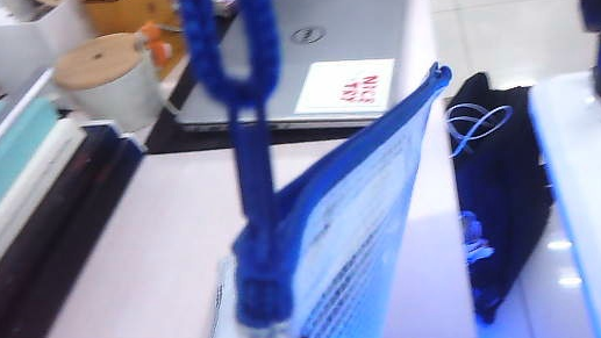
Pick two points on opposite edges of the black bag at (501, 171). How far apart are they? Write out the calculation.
True span ≈ 44.8 cm
Opposite edges: (487, 75), (517, 278)
Span in the image = √((517 − 487)² + (278 − 75)²) = 205 px
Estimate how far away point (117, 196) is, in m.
0.50
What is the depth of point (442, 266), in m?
0.39
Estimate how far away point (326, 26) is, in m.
0.65
